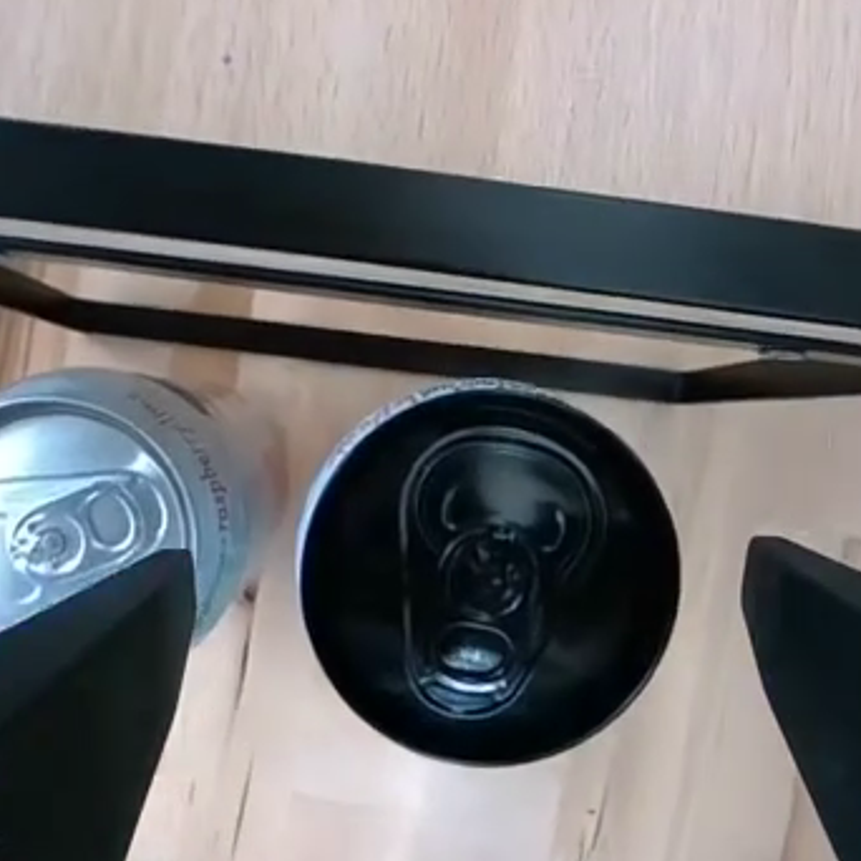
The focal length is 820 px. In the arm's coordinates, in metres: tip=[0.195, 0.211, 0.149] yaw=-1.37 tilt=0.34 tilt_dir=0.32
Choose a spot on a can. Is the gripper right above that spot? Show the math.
Can: pixel (484, 527)
Where the gripper would land: (454, 580)
Error right in the picture ≈ 0.005 m
Error up in the picture ≈ 0.007 m
Picture right, in the arm's axes = (cos(yaw), sin(yaw)) = (cos(-1.37), sin(-1.37)) = (0.199, -0.980)
Picture up, in the arm's axes = (-sin(yaw), cos(yaw)) = (0.980, 0.199)
Move = error right × picture right + error up × picture up = 0.005 × (0.199, -0.980) + 0.007 × (0.980, 0.199) = (0.008, -0.004) m
Goal = tip + move = (0.195, 0.211) + (0.008, -0.004) = (0.203, 0.207) m
Length of the move = √(0.008² + (-0.004)²) = 0.009 m
Lined up (within 0.02 m)? 0.009 < 0.02, so yes
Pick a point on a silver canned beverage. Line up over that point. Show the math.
Silver canned beverage: pixel (99, 467)
Where the gripper would land: (454, 580)
Error right in the picture ≈ -0.062 m
Error up in the picture ≈ 0.015 m
Picture right, in the arm's axes = (cos(yaw), sin(yaw)) = (cos(-1.37), sin(-1.37)) = (0.199, -0.980)
Picture up, in the arm's axes = (-sin(yaw), cos(yaw)) = (0.980, 0.199)
Move = error right × picture right + error up × picture up = -0.062 × (0.199, -0.980) + 0.015 × (0.980, 0.199) = (0.002, 0.064) m
Goal = tip + move = (0.195, 0.211) + (0.002, 0.064) = (0.197, 0.275) m
Length of the move = √(0.002² + 0.064²) = 0.064 m
Already lined up (within 0.02 m)? 0.064 ≥ 0.02, so no
